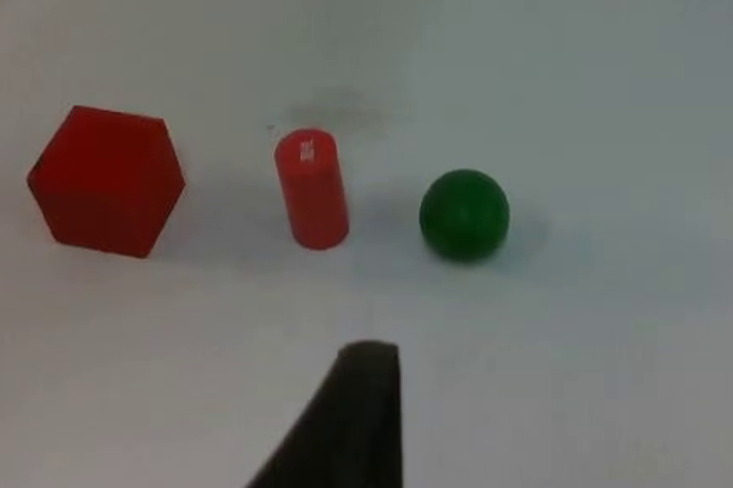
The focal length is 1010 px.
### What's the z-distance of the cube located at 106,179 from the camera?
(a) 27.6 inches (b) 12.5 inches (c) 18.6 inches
(c)

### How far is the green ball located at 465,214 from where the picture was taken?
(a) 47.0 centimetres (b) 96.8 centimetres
(a)

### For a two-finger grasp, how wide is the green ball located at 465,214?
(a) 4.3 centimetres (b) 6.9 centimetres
(a)

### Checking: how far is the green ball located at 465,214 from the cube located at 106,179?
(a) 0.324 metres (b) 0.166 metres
(b)

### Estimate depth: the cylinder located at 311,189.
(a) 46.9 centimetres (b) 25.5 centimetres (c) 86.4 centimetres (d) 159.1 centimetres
(a)

